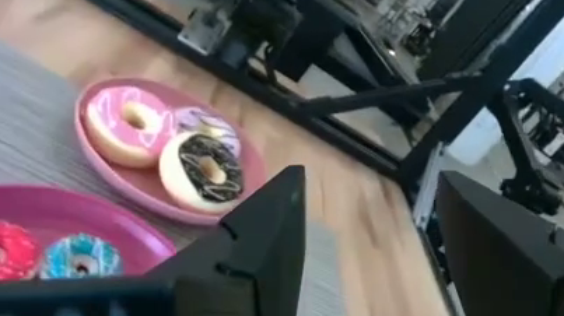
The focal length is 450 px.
(1) How far must I push the gripper forward so the fingertips line up with the small blue donut at 79,257? I need it in m. Leave out the unit.
Solution: 0.141
(2) Do we move right or left to line up with the small blue donut at 79,257?
Solution: left
(3) lateral delta fingertips to the dark pink plate at 55,211
I need it in m. Leave out the unit. Use signs: + is left.
Solution: +0.206
(4) Where does the pale donut at 200,174 sit, left or right, with respect to the gripper?
Solution: left
